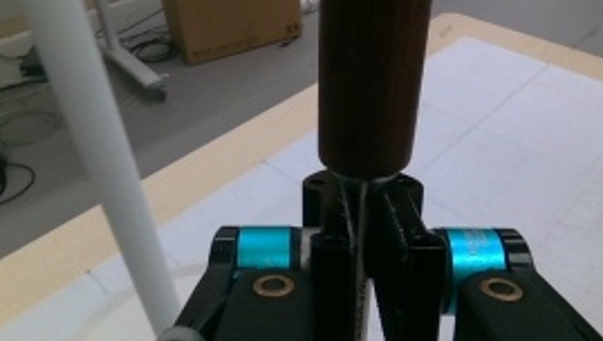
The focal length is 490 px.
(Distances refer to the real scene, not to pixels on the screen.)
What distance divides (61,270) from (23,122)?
1570mm

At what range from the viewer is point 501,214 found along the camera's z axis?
0.443 meters

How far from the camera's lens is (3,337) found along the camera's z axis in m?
0.374

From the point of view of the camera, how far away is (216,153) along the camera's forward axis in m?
0.551

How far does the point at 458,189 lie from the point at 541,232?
8.4 centimetres

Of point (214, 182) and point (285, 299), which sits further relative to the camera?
point (214, 182)

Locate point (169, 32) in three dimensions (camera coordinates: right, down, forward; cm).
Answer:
(-60.4, -62.9, 225.7)

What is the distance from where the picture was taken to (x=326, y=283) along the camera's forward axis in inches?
3.18

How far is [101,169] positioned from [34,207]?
4.716 feet

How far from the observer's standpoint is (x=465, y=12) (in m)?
2.320

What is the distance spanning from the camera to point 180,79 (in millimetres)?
1936

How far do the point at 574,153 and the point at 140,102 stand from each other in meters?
1.604

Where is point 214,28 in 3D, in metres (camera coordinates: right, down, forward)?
(-0.346, -0.563, 1.954)

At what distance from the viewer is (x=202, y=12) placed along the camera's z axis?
1.890 meters

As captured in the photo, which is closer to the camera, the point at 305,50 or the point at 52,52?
the point at 52,52

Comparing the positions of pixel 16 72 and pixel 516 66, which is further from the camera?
pixel 16 72

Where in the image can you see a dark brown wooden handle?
[368, 41]

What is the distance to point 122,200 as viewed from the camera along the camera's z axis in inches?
7.87
